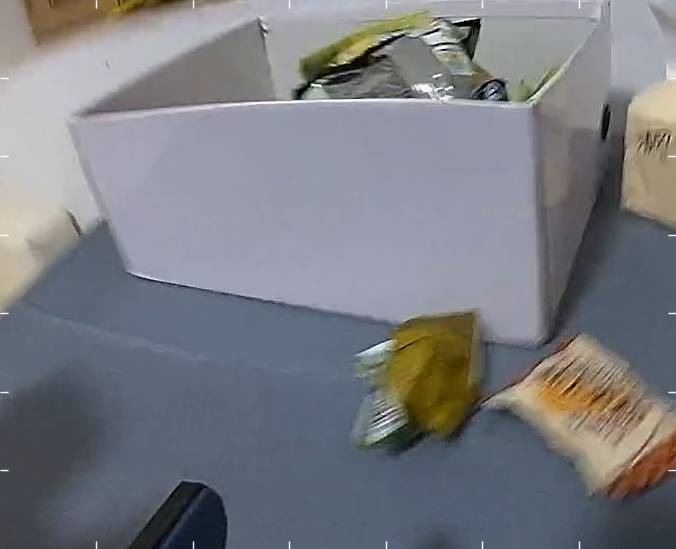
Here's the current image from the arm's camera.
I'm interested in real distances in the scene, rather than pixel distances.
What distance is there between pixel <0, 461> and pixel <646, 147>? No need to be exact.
399 mm.
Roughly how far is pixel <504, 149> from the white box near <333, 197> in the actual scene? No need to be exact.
85 mm.
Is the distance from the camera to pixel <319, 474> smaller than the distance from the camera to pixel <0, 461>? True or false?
True.
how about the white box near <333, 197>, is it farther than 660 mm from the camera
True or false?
False.
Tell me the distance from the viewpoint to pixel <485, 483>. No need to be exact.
213 mm.
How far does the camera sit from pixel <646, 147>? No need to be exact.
296 mm.
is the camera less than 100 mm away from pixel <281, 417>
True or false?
False.
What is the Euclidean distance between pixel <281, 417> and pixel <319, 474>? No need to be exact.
39 mm.
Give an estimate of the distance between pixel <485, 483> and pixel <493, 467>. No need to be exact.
8 mm.
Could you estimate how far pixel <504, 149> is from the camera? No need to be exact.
212 mm.
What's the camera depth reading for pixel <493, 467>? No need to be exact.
218 mm.
